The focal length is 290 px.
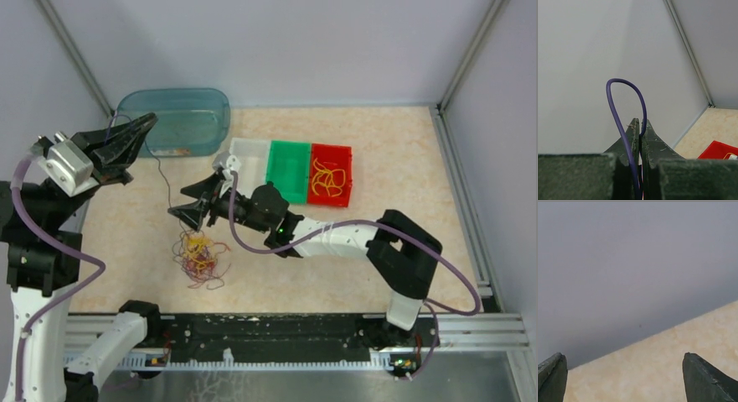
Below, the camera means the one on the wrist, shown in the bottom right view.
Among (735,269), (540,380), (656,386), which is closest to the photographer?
(540,380)

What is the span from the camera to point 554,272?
0.54m

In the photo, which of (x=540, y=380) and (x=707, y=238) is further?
(x=707, y=238)

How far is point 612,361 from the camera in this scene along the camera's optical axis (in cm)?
57.4

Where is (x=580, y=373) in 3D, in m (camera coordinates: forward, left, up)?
(0.573, 0.115, -0.144)

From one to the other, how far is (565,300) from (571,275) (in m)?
0.05

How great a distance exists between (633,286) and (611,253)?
0.08m

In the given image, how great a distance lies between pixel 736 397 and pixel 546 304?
524 millimetres

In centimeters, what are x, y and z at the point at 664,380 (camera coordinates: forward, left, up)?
(49.4, -4.5, -13.5)

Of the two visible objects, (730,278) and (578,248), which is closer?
(578,248)

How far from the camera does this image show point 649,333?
65.7cm

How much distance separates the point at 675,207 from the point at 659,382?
0.32m

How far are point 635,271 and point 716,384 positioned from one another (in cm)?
49.1

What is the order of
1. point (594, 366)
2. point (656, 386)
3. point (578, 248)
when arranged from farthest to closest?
point (594, 366), point (578, 248), point (656, 386)

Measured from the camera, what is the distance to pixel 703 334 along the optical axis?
558mm

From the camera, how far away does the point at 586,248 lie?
0.54 meters

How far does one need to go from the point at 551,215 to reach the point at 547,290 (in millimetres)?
139

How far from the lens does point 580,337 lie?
620 millimetres

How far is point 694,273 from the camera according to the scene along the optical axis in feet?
2.02

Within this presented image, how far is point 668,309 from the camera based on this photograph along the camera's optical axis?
2.098 ft

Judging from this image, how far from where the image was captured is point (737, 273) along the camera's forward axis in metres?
0.64

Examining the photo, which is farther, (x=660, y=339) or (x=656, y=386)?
(x=660, y=339)

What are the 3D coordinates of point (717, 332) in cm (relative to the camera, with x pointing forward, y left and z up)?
(55.0, -14.9, -5.8)
